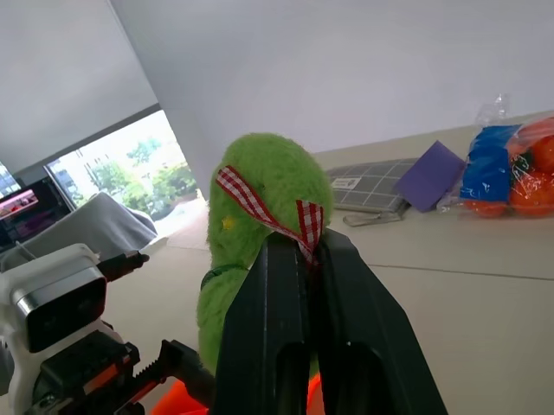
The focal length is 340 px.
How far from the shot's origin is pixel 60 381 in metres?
0.17

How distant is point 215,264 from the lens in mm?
115

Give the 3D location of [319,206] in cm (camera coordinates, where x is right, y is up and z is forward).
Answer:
(1.2, 0.0, 9.0)

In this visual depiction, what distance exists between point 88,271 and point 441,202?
33.5 centimetres

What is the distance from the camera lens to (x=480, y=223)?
0.34 meters

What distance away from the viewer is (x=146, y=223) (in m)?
1.26

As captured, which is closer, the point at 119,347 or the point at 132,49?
the point at 119,347

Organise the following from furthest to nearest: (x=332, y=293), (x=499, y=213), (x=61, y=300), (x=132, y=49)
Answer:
1. (x=132, y=49)
2. (x=499, y=213)
3. (x=61, y=300)
4. (x=332, y=293)

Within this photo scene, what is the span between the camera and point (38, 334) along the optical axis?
0.553ft

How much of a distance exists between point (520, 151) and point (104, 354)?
0.39 m

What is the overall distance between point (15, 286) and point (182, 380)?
4.29 inches

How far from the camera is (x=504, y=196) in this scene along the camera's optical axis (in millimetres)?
330

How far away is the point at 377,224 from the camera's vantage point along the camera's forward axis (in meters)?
0.43

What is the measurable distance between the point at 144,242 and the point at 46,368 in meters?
1.08

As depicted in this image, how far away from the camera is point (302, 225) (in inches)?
3.47

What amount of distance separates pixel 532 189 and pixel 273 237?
0.33 metres

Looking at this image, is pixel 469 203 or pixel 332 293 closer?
pixel 332 293

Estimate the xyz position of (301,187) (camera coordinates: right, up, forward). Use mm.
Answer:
(7, 5, 90)

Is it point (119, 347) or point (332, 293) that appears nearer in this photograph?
point (332, 293)

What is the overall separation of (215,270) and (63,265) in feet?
0.37

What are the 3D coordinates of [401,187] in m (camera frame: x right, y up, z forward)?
(0.157, 0.026, 0.422)

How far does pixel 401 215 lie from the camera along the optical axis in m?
0.43

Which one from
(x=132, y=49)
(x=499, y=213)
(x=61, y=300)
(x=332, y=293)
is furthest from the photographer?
(x=132, y=49)
